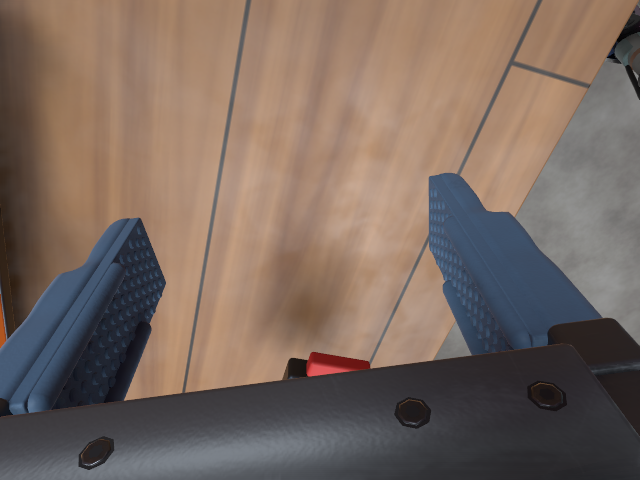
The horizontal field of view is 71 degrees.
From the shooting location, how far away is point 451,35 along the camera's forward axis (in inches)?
9.04

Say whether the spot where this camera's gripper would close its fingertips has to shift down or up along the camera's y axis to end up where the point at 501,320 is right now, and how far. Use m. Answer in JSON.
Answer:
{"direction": "down", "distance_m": 0.019}

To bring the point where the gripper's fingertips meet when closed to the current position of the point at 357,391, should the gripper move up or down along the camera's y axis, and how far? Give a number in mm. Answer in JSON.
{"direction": "down", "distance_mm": 24}

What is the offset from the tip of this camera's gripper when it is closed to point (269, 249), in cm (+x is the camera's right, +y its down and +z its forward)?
(-2.3, 0.9, 14.3)

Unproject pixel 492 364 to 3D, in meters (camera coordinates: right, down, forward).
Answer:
(0.025, 0.018, 0.064)

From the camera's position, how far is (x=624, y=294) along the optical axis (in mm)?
1275

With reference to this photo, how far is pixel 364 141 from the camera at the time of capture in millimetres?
258

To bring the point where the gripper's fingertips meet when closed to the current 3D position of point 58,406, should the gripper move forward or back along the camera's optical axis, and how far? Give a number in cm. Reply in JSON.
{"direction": "back", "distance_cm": 6.0}

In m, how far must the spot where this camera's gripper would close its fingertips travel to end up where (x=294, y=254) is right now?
0.15

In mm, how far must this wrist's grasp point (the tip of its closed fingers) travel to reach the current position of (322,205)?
129

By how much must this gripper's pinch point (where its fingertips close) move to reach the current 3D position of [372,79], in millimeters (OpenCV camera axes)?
(39, -84, 87)

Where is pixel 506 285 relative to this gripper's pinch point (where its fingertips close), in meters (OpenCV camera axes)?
(0.050, 0.012, -0.059)

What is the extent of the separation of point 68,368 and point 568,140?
3.764ft

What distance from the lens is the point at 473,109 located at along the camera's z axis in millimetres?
251

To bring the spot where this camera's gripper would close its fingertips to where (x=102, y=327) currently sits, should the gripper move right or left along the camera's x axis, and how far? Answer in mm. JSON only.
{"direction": "left", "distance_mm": 46}

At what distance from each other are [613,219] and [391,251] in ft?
3.60

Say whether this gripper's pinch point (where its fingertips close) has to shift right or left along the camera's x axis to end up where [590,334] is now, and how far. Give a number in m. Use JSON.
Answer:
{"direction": "right", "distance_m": 0.057}

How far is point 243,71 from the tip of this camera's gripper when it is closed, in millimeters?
123

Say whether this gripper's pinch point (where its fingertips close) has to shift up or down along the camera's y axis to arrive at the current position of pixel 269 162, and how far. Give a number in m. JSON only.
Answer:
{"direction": "up", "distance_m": 0.043}

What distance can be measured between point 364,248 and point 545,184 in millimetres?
948
